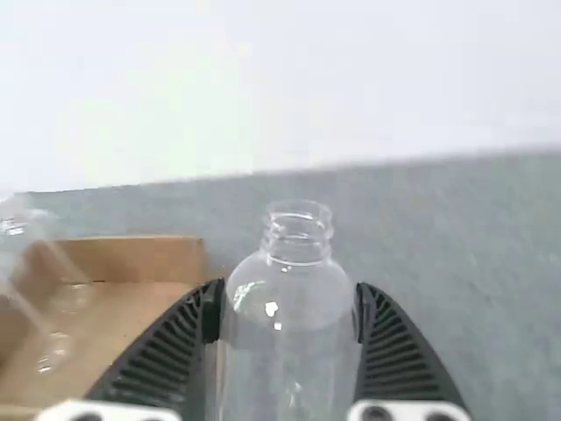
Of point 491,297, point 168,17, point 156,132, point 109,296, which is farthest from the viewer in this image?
point 156,132

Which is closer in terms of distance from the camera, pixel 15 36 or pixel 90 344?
pixel 90 344

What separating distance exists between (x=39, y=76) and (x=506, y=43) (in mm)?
544

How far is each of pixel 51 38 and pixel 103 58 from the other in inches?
2.19

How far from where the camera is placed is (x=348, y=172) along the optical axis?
1.396ft

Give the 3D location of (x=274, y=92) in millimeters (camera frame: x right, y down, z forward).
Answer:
(-17, -146, 485)

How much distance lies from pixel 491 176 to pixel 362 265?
0.167 meters

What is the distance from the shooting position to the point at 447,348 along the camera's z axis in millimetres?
263

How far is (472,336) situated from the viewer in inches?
10.51

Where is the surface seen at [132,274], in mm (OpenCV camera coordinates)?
(-148, 61, 378)

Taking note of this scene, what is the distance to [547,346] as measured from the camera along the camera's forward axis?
0.255 meters

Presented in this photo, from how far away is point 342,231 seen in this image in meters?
0.355

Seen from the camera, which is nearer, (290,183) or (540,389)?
(540,389)

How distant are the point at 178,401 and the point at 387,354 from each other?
1.88 inches

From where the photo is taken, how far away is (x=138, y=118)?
50.6cm

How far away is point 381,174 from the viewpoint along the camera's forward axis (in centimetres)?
41.3

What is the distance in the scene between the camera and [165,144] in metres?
0.530

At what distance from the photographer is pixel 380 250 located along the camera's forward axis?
33.2cm

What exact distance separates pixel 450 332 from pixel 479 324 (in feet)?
0.071

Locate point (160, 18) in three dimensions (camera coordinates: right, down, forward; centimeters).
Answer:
(-13.8, -20.8, 42.8)

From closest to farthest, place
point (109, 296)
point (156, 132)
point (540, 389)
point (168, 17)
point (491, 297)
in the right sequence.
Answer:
1. point (540, 389)
2. point (491, 297)
3. point (109, 296)
4. point (168, 17)
5. point (156, 132)

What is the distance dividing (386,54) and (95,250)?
1.231ft
